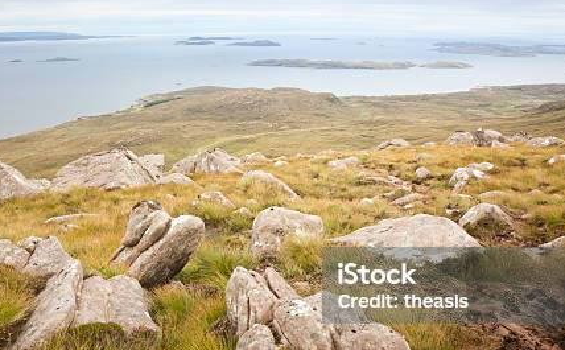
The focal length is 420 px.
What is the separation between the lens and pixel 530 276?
26.7 ft

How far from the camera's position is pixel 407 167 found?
25.6m

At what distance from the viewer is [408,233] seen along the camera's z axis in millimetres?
9911

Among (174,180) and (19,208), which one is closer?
(19,208)

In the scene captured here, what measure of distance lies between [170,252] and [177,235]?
36 centimetres

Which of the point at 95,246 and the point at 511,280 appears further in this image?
the point at 95,246

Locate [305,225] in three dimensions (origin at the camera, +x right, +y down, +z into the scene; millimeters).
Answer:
(580, 1318, 11003)

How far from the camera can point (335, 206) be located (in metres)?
15.1

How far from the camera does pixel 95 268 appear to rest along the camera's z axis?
7742mm

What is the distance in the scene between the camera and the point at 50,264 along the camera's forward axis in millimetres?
7797

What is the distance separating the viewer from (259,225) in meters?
10.6

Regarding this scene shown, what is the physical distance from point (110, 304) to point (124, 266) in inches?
96.2

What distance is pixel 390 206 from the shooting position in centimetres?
1558

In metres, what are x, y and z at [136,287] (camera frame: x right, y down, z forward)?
(-2.40, 1.85, 6.70)

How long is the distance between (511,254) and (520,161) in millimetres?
19220

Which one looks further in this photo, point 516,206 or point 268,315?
point 516,206

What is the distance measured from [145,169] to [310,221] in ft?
61.5

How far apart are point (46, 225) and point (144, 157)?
832 inches

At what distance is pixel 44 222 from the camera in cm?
1576

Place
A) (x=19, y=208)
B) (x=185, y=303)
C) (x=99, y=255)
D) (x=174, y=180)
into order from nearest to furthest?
(x=185, y=303) < (x=99, y=255) < (x=19, y=208) < (x=174, y=180)

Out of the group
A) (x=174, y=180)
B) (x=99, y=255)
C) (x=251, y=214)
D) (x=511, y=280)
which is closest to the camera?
(x=511, y=280)

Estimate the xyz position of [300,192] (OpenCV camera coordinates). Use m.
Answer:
(0.80, 0.84, 20.08)

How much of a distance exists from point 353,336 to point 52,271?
5878mm
